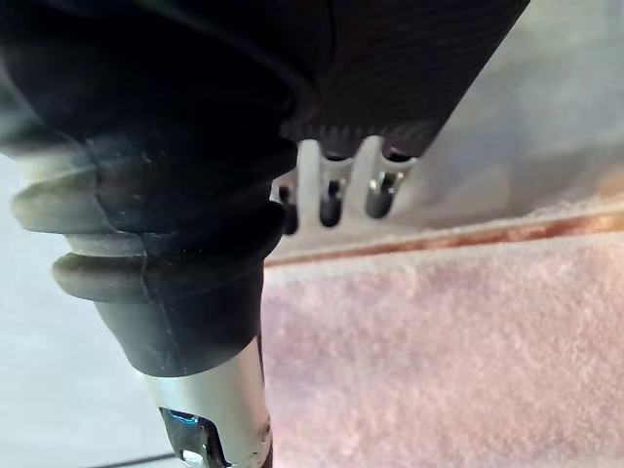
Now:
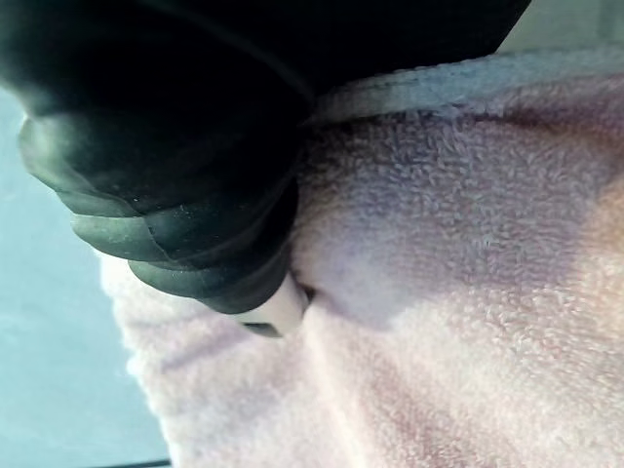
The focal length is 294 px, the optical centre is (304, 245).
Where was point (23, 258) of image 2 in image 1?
[48, 282]
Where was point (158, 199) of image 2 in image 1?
on the gripper
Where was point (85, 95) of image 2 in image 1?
on the gripper
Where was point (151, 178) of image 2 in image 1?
on the gripper
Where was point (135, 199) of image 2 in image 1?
on the gripper
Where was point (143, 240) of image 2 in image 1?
on the gripper
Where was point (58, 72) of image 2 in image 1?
on the gripper
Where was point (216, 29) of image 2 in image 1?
on the gripper
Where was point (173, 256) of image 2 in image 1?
on the gripper
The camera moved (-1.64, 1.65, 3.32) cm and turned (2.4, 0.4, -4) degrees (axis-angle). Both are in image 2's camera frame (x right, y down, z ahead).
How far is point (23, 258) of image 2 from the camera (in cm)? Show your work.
Match in image 1: (48, 282)
Lens distortion: small
With the camera's turn undone = (48, 282) rotated by (-2.4, -0.4, 4) degrees = (41, 277)
Shift in y = 277 - 258 = 19 px
Pixels from centre = 277 - 245 = 32 px
Depth = (focal length * move down - pixels from centre * move ahead) / shift = (294 * 1.65 - 32 * 3.32) / 19 = (485.1 - 106.24) / 19 = 378.86 / 19 = 19.9 cm
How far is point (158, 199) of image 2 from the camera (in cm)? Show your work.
Match in image 1: it moves with the camera, so can't triangulate
Depth ~ 5.2 cm
